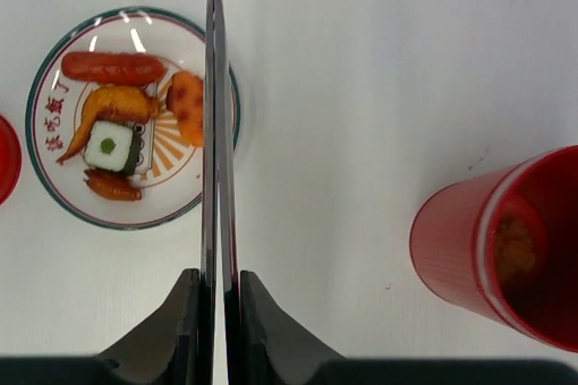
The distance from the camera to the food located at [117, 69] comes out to 38.6 cm.
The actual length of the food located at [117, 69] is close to 9.5 cm.
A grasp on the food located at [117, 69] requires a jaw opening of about 2.6 cm.
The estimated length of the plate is 19.7 cm.
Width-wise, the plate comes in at 13.8 cm.
